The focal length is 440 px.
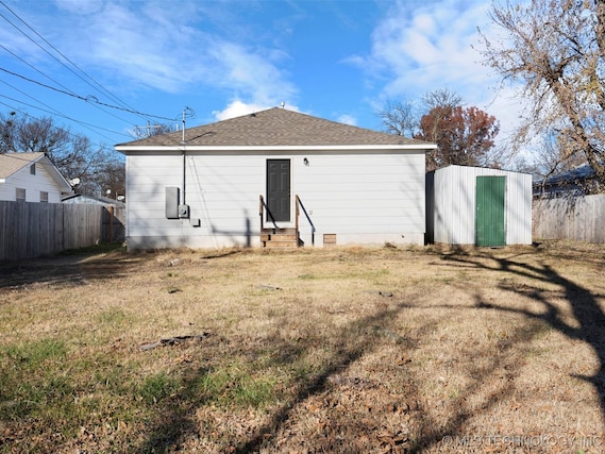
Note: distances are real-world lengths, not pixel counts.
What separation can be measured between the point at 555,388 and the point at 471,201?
10258 mm

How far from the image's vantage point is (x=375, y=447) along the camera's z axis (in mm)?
2294

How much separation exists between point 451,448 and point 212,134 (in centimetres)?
1232

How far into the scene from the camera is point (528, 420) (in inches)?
101

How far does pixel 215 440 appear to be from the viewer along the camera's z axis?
234 centimetres

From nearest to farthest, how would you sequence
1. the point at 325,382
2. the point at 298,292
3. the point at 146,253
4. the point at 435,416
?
1. the point at 435,416
2. the point at 325,382
3. the point at 298,292
4. the point at 146,253

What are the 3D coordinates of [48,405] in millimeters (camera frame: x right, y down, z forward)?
(-1562, 1098, 2698)

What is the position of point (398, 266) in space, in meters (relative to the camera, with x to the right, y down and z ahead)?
(1.98, 0.82, 9.21)

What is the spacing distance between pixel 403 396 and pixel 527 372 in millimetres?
1100

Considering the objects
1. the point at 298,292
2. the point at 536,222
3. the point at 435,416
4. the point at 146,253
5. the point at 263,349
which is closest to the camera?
the point at 435,416

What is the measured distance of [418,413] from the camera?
8.74ft

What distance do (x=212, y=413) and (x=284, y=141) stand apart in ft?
35.3

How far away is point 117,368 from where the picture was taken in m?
3.31

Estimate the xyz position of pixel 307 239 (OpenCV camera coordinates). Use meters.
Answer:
(0.15, 0.37, 12.83)

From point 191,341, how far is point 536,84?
1455 cm

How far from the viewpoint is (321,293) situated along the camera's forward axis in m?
6.27

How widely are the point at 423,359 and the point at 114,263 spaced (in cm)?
904

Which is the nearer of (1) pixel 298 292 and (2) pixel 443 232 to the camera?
(1) pixel 298 292

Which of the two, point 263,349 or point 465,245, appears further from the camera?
point 465,245

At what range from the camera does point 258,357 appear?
3.56 m

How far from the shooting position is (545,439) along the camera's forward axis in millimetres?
2371

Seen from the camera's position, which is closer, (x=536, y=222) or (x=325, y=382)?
(x=325, y=382)

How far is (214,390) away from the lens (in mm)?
2938
